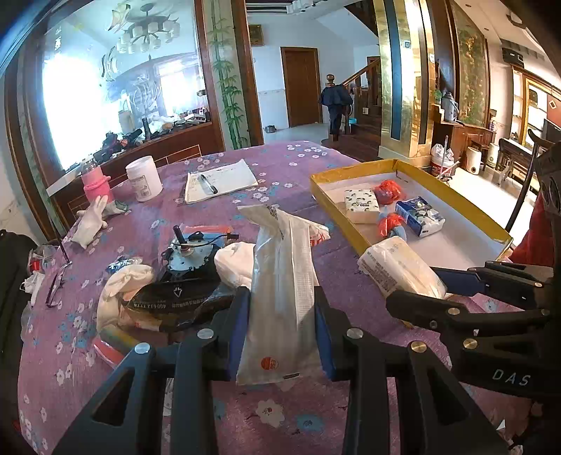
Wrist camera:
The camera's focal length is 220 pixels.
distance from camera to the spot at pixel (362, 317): 20.3 cm
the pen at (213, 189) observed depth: 47.6 cm
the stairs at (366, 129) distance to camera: 279.7 cm
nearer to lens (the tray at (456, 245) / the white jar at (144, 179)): the tray
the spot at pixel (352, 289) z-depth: 23.5 cm
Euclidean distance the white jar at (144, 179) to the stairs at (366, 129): 322.0 cm
